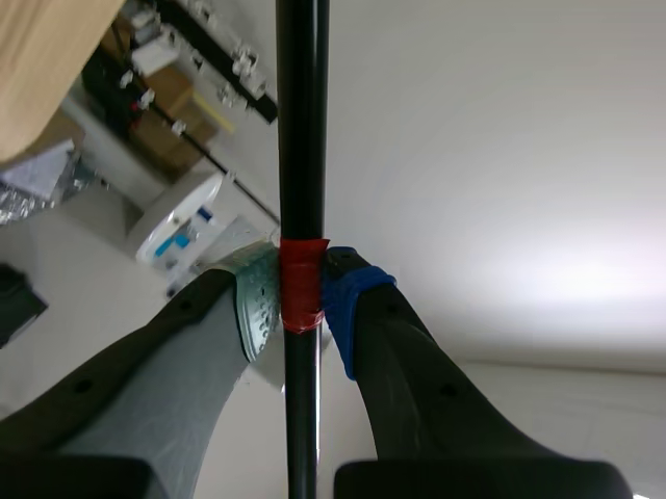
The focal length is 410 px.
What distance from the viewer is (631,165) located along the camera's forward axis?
44.14 inches

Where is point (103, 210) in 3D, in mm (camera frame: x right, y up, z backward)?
(-1189, 185, -2034)

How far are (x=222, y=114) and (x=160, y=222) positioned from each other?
2.064 ft

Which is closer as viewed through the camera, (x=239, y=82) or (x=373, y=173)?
(x=239, y=82)

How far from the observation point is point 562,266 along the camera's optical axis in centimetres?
154.4

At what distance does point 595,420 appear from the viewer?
1.721m

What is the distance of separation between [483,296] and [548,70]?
3.835 feet

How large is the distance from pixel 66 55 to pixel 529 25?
104.4 cm

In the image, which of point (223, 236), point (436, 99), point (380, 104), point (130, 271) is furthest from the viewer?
point (223, 236)

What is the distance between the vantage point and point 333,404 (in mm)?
2507

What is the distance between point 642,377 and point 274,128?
196.6 centimetres

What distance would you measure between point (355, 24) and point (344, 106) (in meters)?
0.326

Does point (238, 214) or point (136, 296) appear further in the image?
point (238, 214)

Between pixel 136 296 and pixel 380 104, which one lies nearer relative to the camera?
pixel 380 104

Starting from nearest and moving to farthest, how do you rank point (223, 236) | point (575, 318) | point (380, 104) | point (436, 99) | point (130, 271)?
point (436, 99)
point (380, 104)
point (575, 318)
point (130, 271)
point (223, 236)

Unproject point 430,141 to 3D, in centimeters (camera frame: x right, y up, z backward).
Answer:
(32.3, 37.6, -144.9)

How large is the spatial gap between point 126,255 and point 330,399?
1437 millimetres

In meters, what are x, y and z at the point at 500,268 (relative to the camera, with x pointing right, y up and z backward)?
(0.693, -0.093, -1.756)

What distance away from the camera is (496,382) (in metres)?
2.303

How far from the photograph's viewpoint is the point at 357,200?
1.949 meters

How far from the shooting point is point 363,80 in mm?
1403

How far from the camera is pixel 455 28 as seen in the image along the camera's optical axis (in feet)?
3.635

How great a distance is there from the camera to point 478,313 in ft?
6.948
